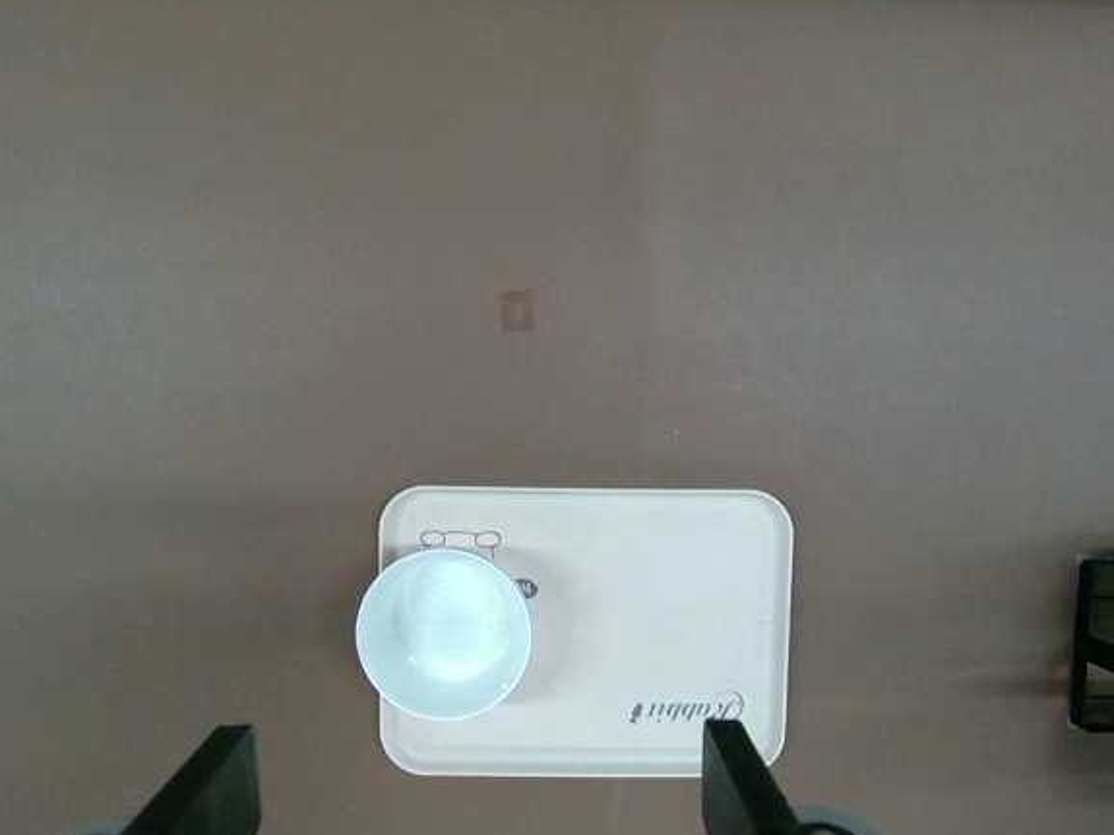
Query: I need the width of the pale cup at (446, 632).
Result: 12.0 cm
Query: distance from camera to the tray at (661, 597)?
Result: 56.5 cm
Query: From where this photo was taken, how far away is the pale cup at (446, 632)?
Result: 55.1 cm
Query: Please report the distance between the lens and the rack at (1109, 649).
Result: 54.1 cm
